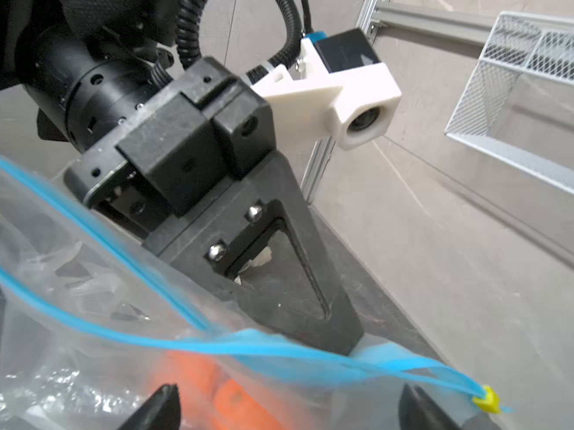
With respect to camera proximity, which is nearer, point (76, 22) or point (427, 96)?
point (76, 22)

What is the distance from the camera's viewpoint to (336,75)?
0.445 feet

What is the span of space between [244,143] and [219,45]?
52.8cm

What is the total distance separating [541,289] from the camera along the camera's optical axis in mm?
378

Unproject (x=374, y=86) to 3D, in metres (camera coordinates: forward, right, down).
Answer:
(0.138, 0.041, -0.056)

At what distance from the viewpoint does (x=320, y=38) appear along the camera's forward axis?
146mm

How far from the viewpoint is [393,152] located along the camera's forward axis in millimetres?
598

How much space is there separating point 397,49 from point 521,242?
1.367 ft

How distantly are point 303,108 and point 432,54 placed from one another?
1.710 feet

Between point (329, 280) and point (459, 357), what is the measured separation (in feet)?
1.57

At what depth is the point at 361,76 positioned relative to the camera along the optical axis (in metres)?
0.14

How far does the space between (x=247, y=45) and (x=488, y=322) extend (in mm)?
607

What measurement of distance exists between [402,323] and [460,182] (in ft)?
0.79

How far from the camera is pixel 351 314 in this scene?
113 millimetres

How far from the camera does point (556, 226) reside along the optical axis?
370 mm

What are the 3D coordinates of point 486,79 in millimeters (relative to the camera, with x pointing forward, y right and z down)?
(374, 255, -161)

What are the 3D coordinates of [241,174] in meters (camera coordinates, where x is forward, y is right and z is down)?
(0.115, -0.018, -0.014)

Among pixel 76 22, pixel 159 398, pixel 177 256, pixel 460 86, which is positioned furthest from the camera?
pixel 460 86

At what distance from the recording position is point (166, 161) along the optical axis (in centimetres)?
9.3

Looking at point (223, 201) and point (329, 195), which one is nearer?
point (223, 201)

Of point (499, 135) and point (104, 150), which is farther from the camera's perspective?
point (499, 135)

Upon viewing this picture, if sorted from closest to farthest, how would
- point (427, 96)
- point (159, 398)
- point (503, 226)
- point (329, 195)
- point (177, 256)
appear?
point (159, 398)
point (177, 256)
point (503, 226)
point (427, 96)
point (329, 195)

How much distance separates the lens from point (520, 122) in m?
0.41
